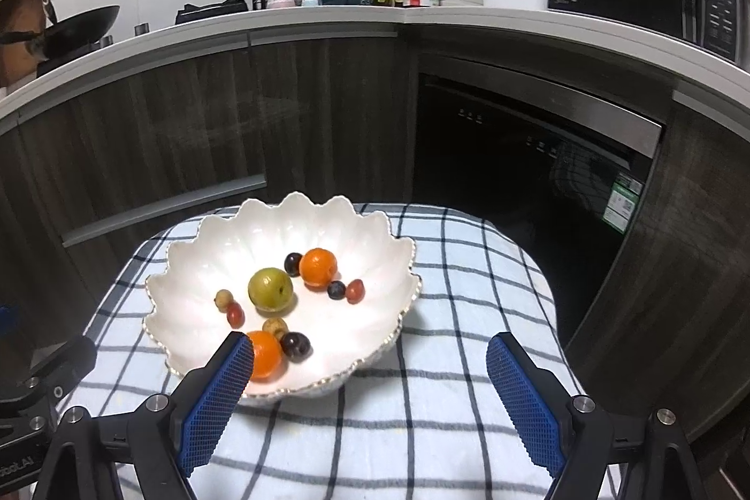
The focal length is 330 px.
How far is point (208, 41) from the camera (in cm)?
53.4
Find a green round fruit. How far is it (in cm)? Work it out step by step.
Pixel: (272, 289)
Endpoints: (247, 289), (293, 289)
Apparent size = 293 − 247 = 46 px
Physical size ≈ 4.8 cm
Depth = focal length × physical size / apparent size = 330 × 4.8 / 46 = 34.4 cm
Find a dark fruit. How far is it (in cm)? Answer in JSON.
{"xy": [292, 262], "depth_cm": 38.4}
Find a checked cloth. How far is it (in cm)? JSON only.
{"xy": [408, 467], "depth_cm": 21.5}
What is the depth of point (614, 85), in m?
0.332
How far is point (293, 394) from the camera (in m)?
0.218
